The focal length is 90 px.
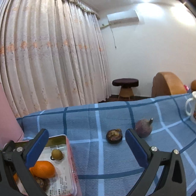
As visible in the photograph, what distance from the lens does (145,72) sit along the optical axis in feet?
6.95

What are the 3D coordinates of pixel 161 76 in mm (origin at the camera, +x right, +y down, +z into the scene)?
(984, -333, 1151)

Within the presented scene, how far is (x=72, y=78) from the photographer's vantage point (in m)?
1.25

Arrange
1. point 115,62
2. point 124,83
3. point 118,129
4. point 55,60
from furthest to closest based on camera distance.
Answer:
1. point 115,62
2. point 124,83
3. point 55,60
4. point 118,129

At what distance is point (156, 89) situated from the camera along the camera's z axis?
1.52 metres

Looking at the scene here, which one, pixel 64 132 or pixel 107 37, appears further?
pixel 107 37

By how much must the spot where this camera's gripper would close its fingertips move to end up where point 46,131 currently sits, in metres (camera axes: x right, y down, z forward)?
(-0.046, -0.004, -0.032)

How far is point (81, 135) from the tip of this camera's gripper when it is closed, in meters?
0.14

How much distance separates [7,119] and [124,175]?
353mm

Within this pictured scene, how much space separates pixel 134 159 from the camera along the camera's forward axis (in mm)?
155

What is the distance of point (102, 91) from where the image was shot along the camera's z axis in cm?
223.8

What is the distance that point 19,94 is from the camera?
65.8cm

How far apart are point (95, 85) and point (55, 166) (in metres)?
1.89

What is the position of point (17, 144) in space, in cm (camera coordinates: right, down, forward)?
(-21.6, 12.7, 15.5)

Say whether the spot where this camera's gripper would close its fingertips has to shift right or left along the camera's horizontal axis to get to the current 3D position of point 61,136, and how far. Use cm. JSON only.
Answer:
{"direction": "left", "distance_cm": 7.0}

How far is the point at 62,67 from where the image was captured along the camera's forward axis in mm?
1173

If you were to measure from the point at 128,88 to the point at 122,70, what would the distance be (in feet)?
2.17

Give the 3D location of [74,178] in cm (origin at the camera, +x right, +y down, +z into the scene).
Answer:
(-3.1, 12.4, 9.8)

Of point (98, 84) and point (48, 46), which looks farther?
point (98, 84)

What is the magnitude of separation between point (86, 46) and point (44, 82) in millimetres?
1125

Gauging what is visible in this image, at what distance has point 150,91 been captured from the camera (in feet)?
7.23

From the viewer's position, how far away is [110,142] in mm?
209

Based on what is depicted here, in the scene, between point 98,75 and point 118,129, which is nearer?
point 118,129

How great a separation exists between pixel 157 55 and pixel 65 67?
2147 mm

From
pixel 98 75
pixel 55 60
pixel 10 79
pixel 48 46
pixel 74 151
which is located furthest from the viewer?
pixel 98 75

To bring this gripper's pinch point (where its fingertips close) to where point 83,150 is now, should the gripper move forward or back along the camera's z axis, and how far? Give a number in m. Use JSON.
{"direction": "forward", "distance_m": 0.070}

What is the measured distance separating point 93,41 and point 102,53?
43.1 cm
